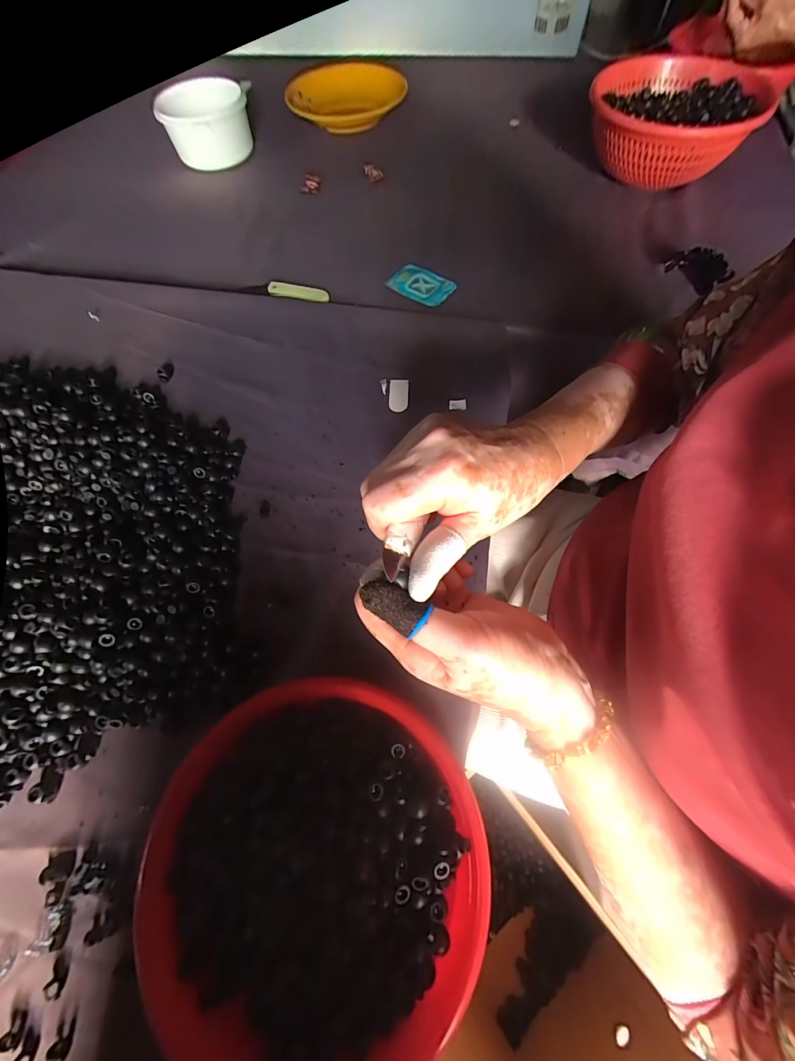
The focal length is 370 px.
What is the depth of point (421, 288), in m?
0.549
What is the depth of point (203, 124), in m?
0.624
